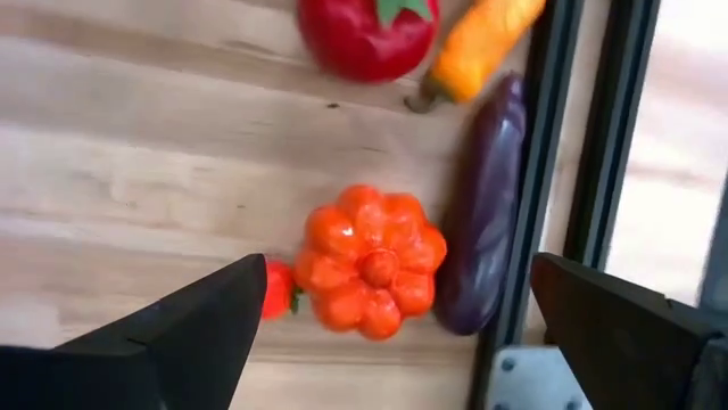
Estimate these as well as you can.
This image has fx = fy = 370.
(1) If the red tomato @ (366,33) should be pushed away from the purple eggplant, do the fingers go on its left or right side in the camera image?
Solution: right
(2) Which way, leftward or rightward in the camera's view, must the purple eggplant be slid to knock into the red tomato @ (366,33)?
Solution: leftward
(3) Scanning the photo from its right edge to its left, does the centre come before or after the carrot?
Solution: after
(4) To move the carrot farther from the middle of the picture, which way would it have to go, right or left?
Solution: right
